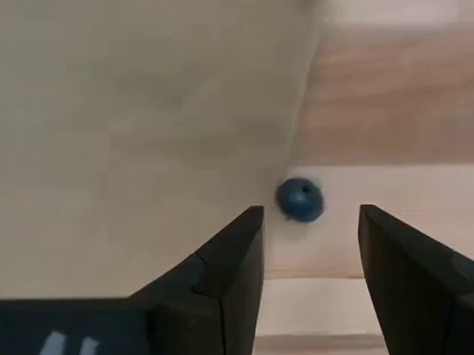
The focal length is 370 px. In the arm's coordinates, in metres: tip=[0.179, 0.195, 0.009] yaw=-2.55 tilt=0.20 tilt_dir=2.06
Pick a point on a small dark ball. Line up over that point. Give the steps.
Small dark ball: at (300, 202)
Spot straight below the gripper: (314, 189)
Offset right in the image ~ -0.005 m
Offset up in the image ~ -0.004 m
Image right, in the arm's axes = (cos(yaw), sin(yaw)) = (cos(-2.55), sin(-2.55)) = (-0.830, -0.558)
Image up, in the arm's axes = (-sin(yaw), cos(yaw)) = (0.558, -0.830)
Move = offset right * image right + offset up * image up = -0.005 * (-0.830, -0.558) + (-0.004) * (0.558, -0.830) = (0.002, 0.006) m
New position = tip + move = (0.179, 0.195) + (0.002, 0.006) = (0.181, 0.201) m
Length of the move = sqrt(0.002**2 + 0.006**2) = 0.006 m
Lined up before moving (within 0.02 m)? 0.006 < 0.02, so yes
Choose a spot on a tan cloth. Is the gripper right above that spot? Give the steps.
Tan cloth: at (106, 63)
Spot straight below the gripper: (314, 189)
Offset right in the image ~ -0.061 m
Offset up in the image ~ 0.041 m
Image right, in the arm's axes = (cos(yaw), sin(yaw)) = (cos(-2.55), sin(-2.55)) = (-0.830, -0.558)
Image up, in the arm's axes = (-sin(yaw), cos(yaw)) = (0.558, -0.830)
Move = offset right * image right + offset up * image up = -0.061 * (-0.830, -0.558) + 0.041 * (0.558, -0.830) = (0.074, 0.000) m
New position = tip + move = (0.179, 0.195) + (0.074, 0.000) = (0.253, 0.195) m
Length of the move = sqrt(0.074**2 + 0.000**2) = 0.074 m
Lined up (within 0.02 m)? 0.074 >= 0.02, so no
